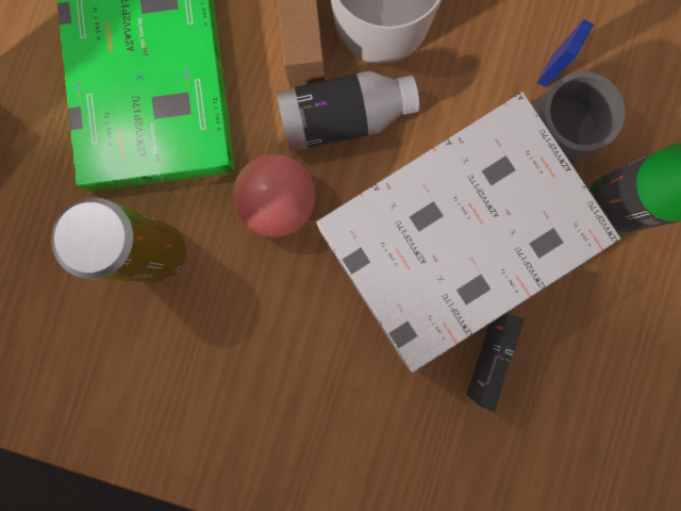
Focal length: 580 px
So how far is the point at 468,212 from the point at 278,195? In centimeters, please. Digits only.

14.3

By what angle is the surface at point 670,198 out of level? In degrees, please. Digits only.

64

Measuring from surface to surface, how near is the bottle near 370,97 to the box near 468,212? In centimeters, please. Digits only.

3.9

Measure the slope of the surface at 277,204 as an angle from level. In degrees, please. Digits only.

24

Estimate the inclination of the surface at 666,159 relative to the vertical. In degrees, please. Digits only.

26

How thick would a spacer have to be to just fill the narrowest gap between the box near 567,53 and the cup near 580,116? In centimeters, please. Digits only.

0.8

